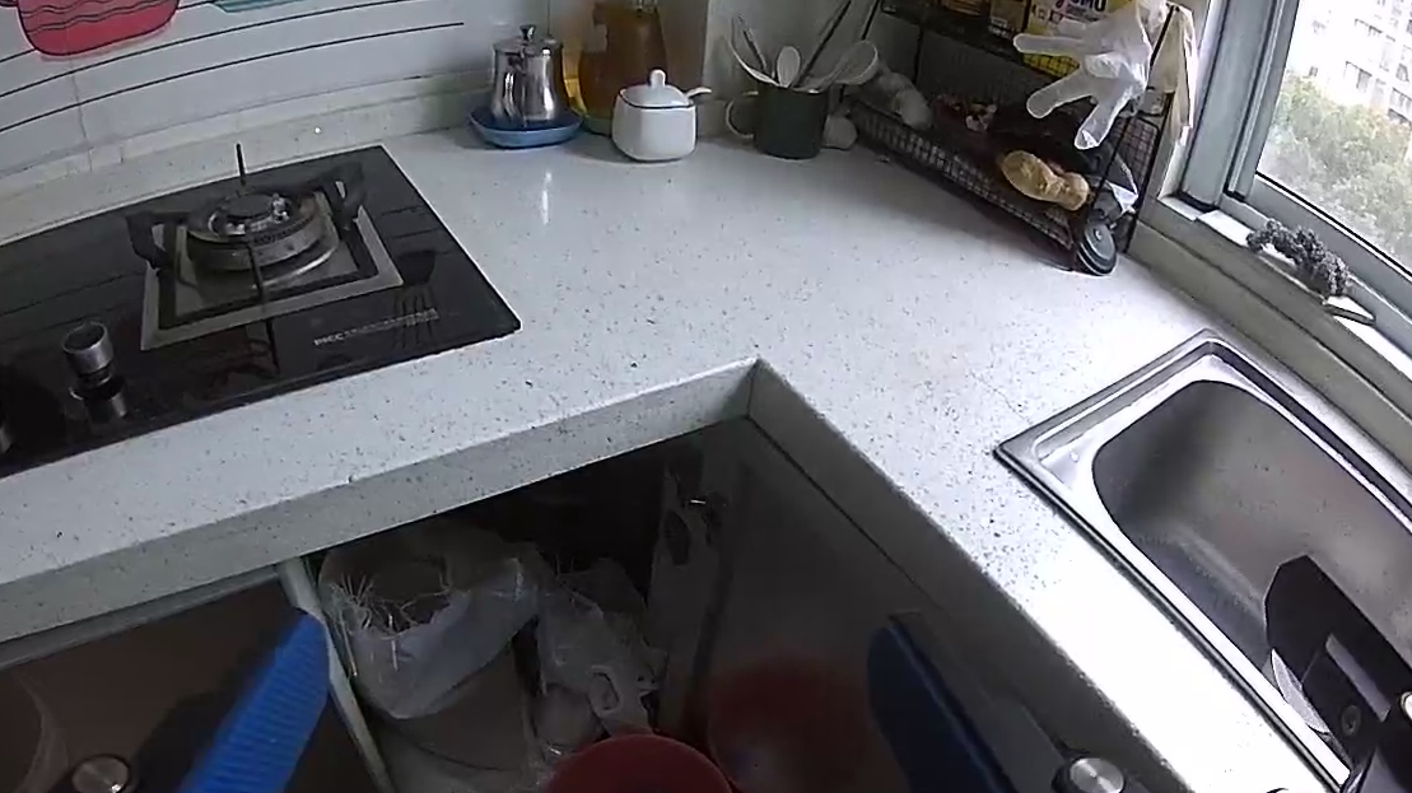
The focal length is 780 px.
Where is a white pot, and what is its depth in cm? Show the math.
Pixel: (655, 119)
Edges: (616, 107), (696, 127)
Apparent size = sqrt((696 - 616)^2 + (127 - 107)^2) = 82 px
Physical size: about 8.9 cm
Depth = focal length * physical size / apparent size = 780 * 8.9 / 82 = 84.7 cm
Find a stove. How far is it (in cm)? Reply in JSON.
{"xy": [159, 313], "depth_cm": 53.7}
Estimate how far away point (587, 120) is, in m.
0.887
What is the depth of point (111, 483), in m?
0.409
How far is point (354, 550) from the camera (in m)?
0.695
